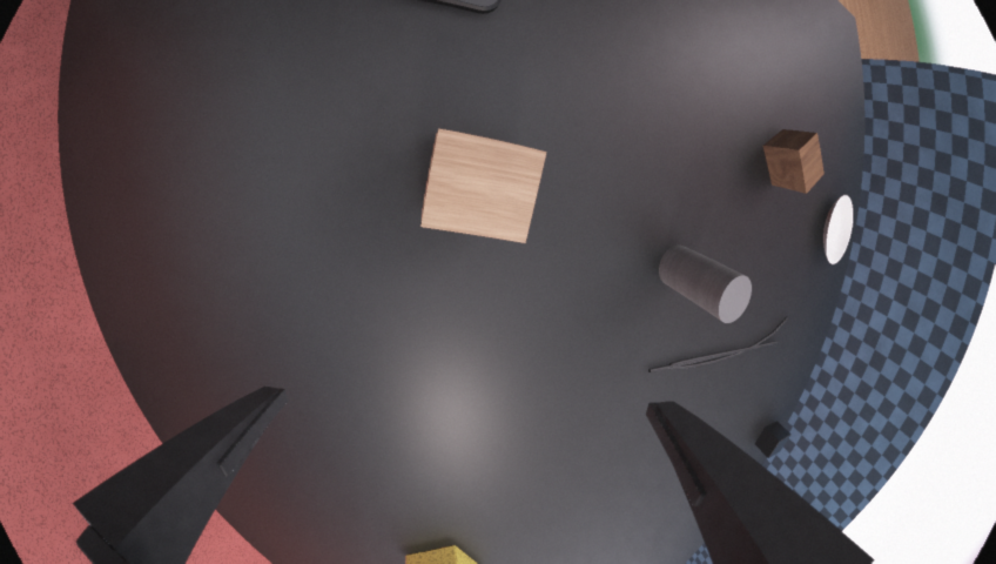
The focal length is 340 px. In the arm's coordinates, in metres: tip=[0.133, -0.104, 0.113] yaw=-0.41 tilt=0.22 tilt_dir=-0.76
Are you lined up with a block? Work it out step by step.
Block: at (482, 186)
Where the gripper would land: (436, 258)
Error right in the image ≈ 0.019 m
Error up in the image ≈ 0.046 m
Image right, in the arm's axes = (cos(yaw), sin(yaw)) = (cos(-0.41), sin(-0.41)) = (0.917, -0.399)
Image up, in the arm's axes = (-sin(yaw), cos(yaw)) = (0.399, 0.917)
Move = error right · image right + error up · image up = 0.019 · (0.917, -0.399) + 0.046 · (0.399, 0.917) = (0.036, 0.035) m
New position = tip + move = (0.133, -0.104) + (0.036, 0.035) = (0.169, -0.069) m
Distance to move = √(0.036² + 0.035²) = 0.050 m
Lined up (within 0.02 m)? 0.050 ≥ 0.02, so no
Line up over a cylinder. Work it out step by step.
Cylinder: at (706, 282)
Where the gripper would land: (436, 258)
Error right in the image ≈ 0.157 m
Error up in the image ≈ -0.006 m
Image right, in the arm's axes = (cos(yaw), sin(yaw)) = (cos(-0.41), sin(-0.41)) = (0.917, -0.399)
Image up, in the arm's axes = (-sin(yaw), cos(yaw)) = (0.399, 0.917)
Move = error right · image right + error up · image up = 0.157 · (0.917, -0.399) + (-0.006) · (0.399, 0.917) = (0.142, -0.068) m
New position = tip + move = (0.133, -0.104) + (0.142, -0.068) = (0.275, -0.172) m
Distance to move = √(0.142² + (-0.068)²) = 0.157 m
Lined up before the move (within 0.02 m)? 0.157 ≥ 0.02, so no
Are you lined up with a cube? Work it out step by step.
Cube: at (794, 160)
Where the gripper would land: (436, 258)
Error right in the image ≈ 0.268 m
Error up in the image ≈ 0.084 m
Image right, in the arm's axes = (cos(yaw), sin(yaw)) = (cos(-0.41), sin(-0.41)) = (0.917, -0.399)
Image up, in the arm's axes = (-sin(yaw), cos(yaw)) = (0.399, 0.917)
Move = error right · image right + error up · image up = 0.268 · (0.917, -0.399) + 0.084 · (0.399, 0.917) = (0.279, -0.030) m
New position = tip + move = (0.133, -0.104) + (0.279, -0.030) = (0.412, -0.134) m
Distance to move = √(0.279² + (-0.030)²) = 0.281 m
Lined up (within 0.02 m)? 0.281 ≥ 0.02, so no
